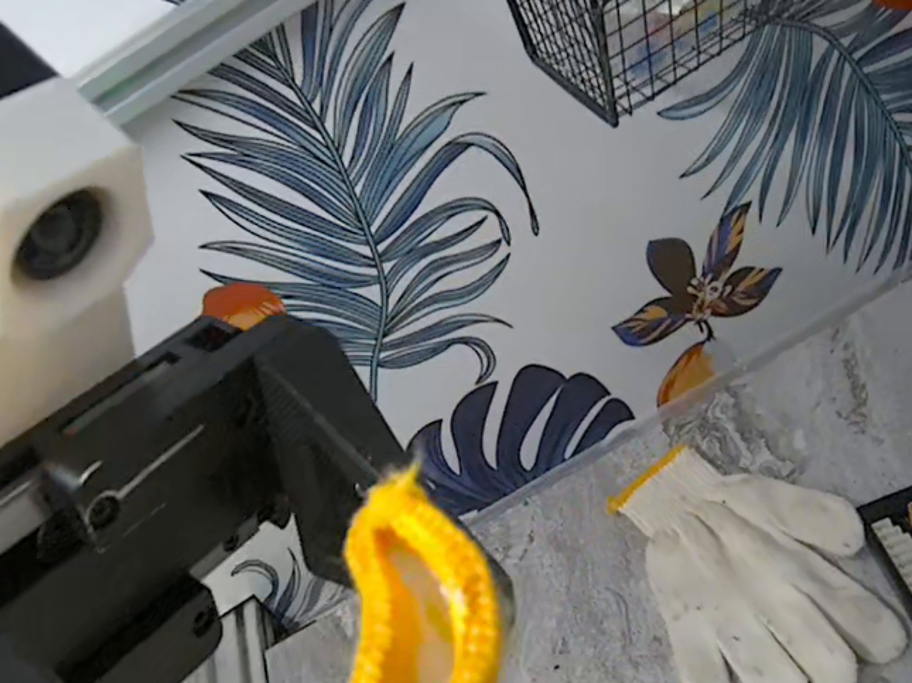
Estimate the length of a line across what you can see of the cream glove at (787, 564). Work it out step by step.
True size: about 13.0 cm
Opposite edges: (661, 613), (864, 535)
Apparent size = sqrt((864 - 661)^2 + (613 - 535)^2) = 217 px
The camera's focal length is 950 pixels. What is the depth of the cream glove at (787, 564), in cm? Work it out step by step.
Distance = focal length * true size / apparent size = 950 * 13.0 / 217 = 56.9 cm
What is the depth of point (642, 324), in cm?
74.4
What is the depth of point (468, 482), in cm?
78.7
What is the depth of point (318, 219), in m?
0.629
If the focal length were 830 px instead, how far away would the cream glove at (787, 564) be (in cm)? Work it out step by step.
Distance = focal length * true size / apparent size = 830 * 13.0 / 217 = 49.7 cm
